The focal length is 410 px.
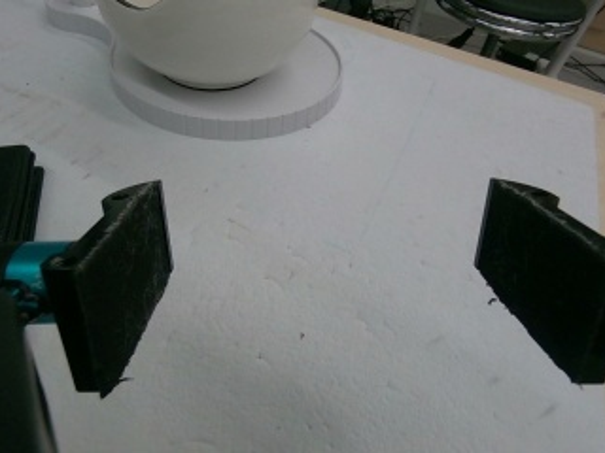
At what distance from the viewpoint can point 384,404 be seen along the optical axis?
157 millimetres

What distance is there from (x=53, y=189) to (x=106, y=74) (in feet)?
0.38

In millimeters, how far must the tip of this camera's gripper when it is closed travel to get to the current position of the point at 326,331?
73

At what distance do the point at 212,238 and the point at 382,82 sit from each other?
0.658 feet

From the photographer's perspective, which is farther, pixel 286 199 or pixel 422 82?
pixel 422 82

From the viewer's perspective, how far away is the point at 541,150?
284mm

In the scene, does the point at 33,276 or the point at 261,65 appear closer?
the point at 33,276

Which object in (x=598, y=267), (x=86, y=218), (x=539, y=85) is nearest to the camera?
(x=598, y=267)

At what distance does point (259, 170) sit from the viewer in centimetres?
23.8

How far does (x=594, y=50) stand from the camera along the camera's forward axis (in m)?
2.16

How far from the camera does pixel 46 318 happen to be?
3.01 inches

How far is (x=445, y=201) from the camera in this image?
9.39 inches

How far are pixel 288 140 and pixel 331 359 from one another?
0.14 metres

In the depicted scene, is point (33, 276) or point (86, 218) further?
point (86, 218)

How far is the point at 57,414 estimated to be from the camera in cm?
14.1

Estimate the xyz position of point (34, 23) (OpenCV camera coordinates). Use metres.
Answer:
(-0.217, -0.165, 0.324)

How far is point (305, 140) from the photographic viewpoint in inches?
10.29

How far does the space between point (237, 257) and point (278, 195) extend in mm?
48

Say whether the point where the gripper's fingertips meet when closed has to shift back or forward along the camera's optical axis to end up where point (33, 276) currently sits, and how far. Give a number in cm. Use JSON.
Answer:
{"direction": "back", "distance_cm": 3.6}

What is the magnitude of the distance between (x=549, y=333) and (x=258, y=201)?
0.16 metres

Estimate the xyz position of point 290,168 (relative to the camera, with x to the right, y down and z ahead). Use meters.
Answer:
(-0.007, -0.034, 0.241)

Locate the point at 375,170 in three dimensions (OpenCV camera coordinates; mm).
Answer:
(44, -34, 249)

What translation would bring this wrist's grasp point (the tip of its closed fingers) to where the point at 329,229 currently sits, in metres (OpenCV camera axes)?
(0.008, -0.005, 0.101)

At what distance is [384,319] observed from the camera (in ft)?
0.60

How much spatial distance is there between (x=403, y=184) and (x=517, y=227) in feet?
0.49

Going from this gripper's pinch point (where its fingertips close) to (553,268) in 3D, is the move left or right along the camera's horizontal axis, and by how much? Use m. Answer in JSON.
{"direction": "right", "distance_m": 0.047}

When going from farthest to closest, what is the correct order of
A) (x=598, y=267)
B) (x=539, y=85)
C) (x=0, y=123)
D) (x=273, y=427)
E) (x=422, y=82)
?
(x=539, y=85)
(x=422, y=82)
(x=0, y=123)
(x=273, y=427)
(x=598, y=267)
